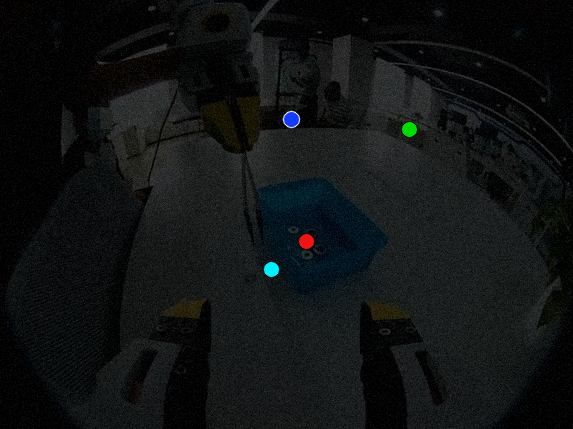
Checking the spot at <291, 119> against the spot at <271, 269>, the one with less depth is the spot at <271, 269>.
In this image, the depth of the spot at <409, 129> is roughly 244.2cm.
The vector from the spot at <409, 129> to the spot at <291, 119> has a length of 201.5cm.
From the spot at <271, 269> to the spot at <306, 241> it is 6.7cm.
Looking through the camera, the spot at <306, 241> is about 26.7cm away.
